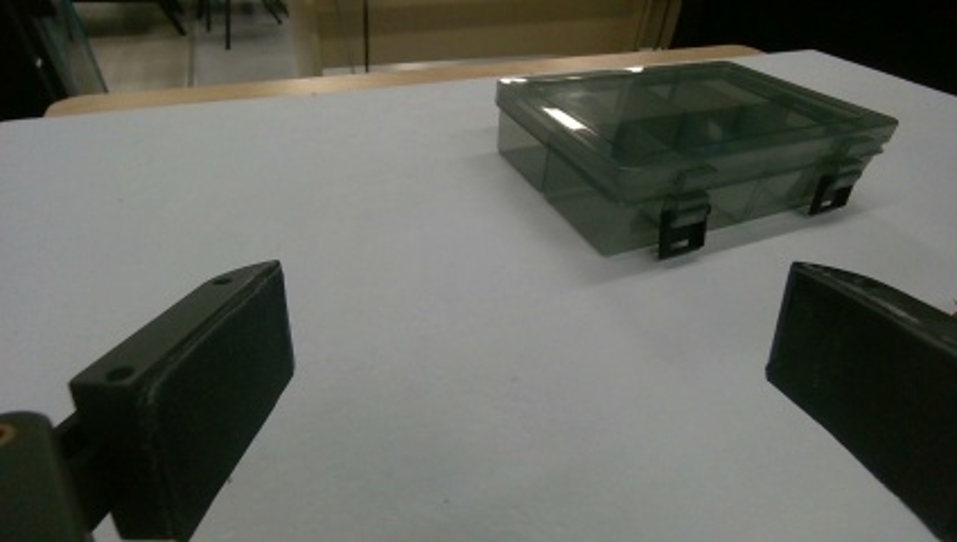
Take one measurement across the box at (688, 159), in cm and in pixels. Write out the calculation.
Actual span ~ 20.6 cm
Endpoints: (522, 172), (882, 144)
Span in the image = sqrt((882 - 522)**2 + (172 - 144)**2) = 361 px
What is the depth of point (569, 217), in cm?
26.7
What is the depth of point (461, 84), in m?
0.432
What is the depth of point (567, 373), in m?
0.190
